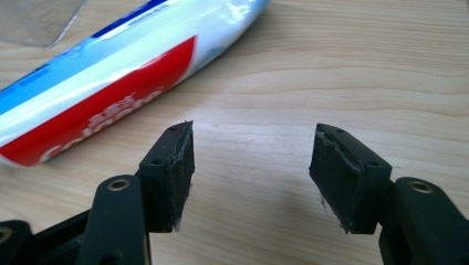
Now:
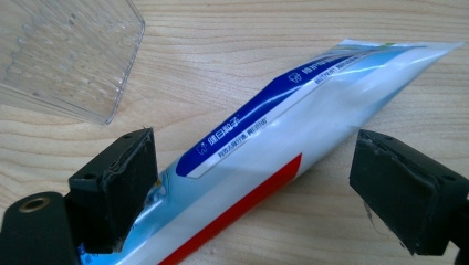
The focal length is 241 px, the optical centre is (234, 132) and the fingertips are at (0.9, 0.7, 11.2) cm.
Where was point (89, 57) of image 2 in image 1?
out of view
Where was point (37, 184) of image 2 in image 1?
out of view
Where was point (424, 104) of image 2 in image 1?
[305, 35]
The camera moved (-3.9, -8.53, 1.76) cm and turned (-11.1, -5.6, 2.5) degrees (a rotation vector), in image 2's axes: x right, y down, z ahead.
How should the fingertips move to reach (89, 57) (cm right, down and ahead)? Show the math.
Same point in image 1: out of view, so can't triangulate
Estimated depth ≈ 12.6 cm
Right of the camera = (x − centre x) × depth ÷ focal length = (89 − 234) × 12.6 ÷ 241 = -7.6 cm
Down from the camera = (y − centre y) × depth ÷ focal length = (57 − 132) × 12.6 ÷ 241 = -3.9 cm
Offset = (right, down, depth) − fingertips = (-7.6, -3.9, 12.6) − (0.9, 0.7, 11.2) = (-8.5, -4.6, 1.4) cm
Would the fingertips close on that exact spot? no
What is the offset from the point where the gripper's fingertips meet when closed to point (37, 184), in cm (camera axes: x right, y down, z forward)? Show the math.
Same point in image 1: out of view, so can't triangulate
Estimated depth ≈ 15.2 cm
Right of the camera ≈ -12.6 cm
Down from the camera ≈ 3.4 cm
Offset = (right, down, depth) − fingertips = (-12.6, 3.4, 15.2) − (0.9, 0.7, 11.2) = (-13.5, 2.7, 4.0) cm
Would the fingertips close on that exact spot? no
